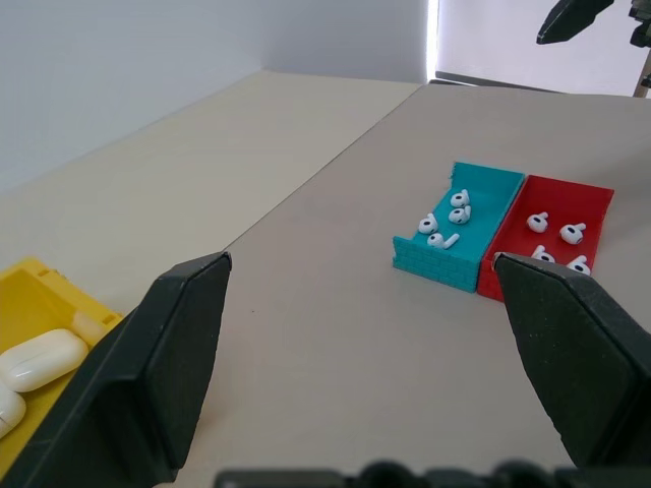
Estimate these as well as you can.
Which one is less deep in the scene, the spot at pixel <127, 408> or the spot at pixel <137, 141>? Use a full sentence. Out of the spot at pixel <127, 408> and the spot at pixel <137, 141>, closest to the camera is the spot at pixel <127, 408>.
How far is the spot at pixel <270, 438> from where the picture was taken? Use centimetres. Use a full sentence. The spot at pixel <270, 438> appears at a camera distance of 22.7 centimeters.
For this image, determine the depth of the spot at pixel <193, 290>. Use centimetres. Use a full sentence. The spot at pixel <193, 290> has a depth from the camera of 7.6 centimeters.
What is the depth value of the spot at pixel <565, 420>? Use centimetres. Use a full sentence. The spot at pixel <565, 420> sits 7.4 centimeters from the camera.
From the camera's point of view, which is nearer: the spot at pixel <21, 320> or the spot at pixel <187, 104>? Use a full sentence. Looking at the spot at pixel <21, 320> and the spot at pixel <187, 104>, the camera sits closer to the spot at pixel <21, 320>.
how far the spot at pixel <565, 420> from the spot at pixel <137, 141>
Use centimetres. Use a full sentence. Going straight from the spot at pixel <565, 420> to the spot at pixel <137, 141> covers 69.8 centimeters.
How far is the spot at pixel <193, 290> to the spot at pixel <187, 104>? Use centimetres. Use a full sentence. distance from the spot at pixel <193, 290> to the spot at pixel <187, 104> is roughly 77.2 centimeters
